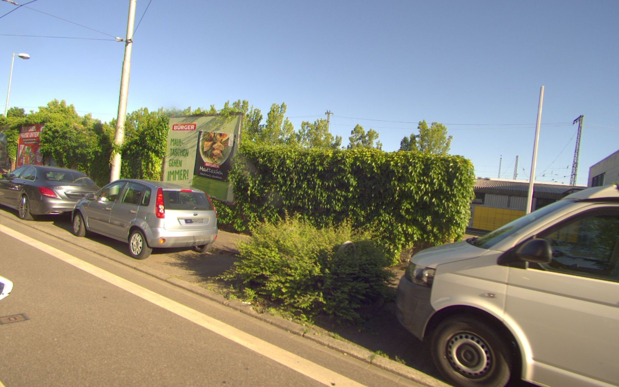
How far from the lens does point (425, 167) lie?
671 cm

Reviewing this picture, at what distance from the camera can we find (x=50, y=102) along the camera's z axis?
212ft

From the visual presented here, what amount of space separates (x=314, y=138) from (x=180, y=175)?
20.1 meters

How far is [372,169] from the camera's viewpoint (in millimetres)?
7310

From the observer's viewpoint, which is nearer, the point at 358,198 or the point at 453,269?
the point at 453,269

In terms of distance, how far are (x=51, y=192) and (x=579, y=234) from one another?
10490mm

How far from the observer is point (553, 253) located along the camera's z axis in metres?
2.45

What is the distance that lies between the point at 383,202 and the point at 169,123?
8.51m

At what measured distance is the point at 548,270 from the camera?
2.68 meters

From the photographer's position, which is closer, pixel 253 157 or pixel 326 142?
pixel 253 157

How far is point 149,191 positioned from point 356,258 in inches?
167

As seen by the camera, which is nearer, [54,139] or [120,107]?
[120,107]

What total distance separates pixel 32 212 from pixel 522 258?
10500mm

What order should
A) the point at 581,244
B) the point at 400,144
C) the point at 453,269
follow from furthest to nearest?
the point at 400,144
the point at 453,269
the point at 581,244

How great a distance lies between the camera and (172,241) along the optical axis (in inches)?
234

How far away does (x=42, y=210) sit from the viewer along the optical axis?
8100 millimetres

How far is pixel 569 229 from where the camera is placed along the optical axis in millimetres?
2705

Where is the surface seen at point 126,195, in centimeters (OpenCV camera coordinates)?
(-382, -14, 658)

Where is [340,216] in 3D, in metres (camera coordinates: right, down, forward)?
(0.74, 0.35, 7.83)

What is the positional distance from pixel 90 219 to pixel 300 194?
187 inches

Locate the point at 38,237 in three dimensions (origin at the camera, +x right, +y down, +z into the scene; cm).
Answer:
(-587, 74, 686)

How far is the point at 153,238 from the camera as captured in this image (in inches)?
229

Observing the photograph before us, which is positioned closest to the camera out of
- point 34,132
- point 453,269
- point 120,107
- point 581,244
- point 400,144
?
point 581,244
